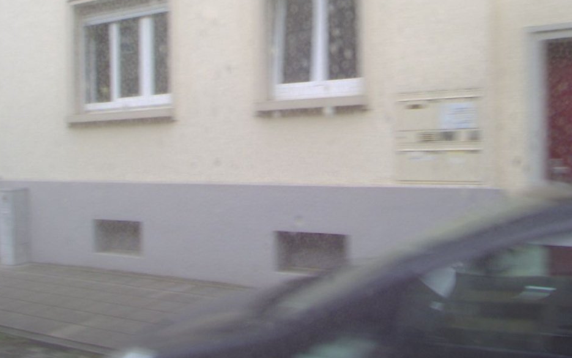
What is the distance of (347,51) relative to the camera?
9328 millimetres

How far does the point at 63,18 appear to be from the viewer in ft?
25.6

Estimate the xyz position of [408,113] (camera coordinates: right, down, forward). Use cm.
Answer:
(112, -58, 549)

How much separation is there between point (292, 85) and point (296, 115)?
1756 mm

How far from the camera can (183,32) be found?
22.2ft

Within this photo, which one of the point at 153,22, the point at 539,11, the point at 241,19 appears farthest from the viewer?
the point at 153,22

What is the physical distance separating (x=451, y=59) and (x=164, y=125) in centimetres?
336

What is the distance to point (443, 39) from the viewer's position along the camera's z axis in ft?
17.4

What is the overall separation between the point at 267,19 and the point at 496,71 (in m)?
2.41

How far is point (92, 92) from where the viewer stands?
26.2 ft

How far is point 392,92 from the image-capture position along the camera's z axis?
557 cm

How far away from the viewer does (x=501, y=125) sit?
17.1 ft

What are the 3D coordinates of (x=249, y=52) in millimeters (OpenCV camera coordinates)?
(-393, -1297, 6366)

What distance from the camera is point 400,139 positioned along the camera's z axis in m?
5.55

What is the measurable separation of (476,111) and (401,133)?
27.4 inches

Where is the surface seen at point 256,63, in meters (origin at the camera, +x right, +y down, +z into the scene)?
(-0.31, -1.16, 6.25)

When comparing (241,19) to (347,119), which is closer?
(347,119)

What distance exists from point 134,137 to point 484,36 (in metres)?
4.16

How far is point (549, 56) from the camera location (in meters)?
5.15

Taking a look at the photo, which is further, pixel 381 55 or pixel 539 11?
pixel 381 55

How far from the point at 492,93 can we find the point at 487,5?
2.40 ft

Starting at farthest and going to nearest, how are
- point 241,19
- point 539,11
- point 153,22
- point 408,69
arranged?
point 153,22 > point 241,19 > point 408,69 > point 539,11

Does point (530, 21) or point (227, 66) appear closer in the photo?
point (530, 21)
